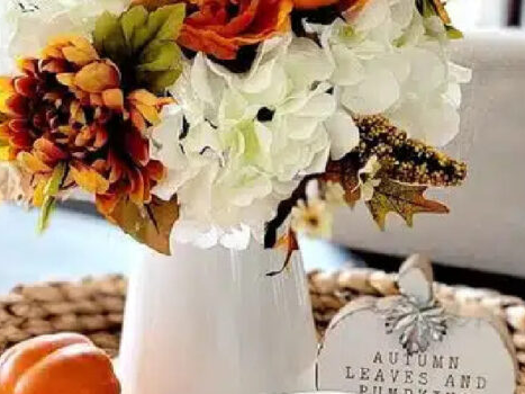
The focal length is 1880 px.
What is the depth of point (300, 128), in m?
0.757
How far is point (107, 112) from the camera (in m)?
0.754
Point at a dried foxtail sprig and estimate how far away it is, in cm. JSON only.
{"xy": [379, 176], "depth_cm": 78.5}
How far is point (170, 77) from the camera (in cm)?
75.3
